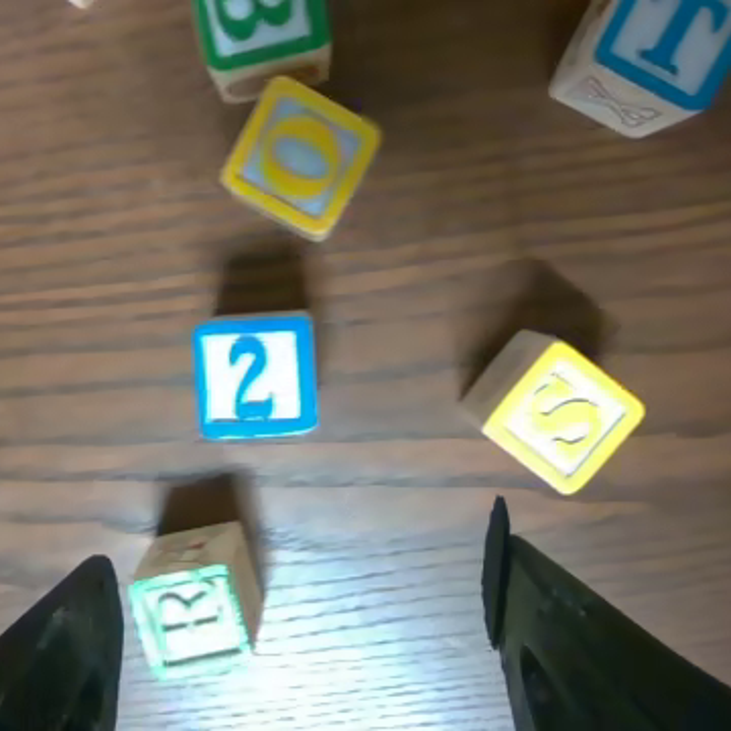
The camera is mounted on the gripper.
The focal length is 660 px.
Measured across, the block at (303, 153) comes to 3.1 cm.
Side to side, the width of the blue-printed cube at (252, 352) is about 3.0 cm.
The blue-printed cube at (252, 352) lies at roughly 16.6 cm from the camera.
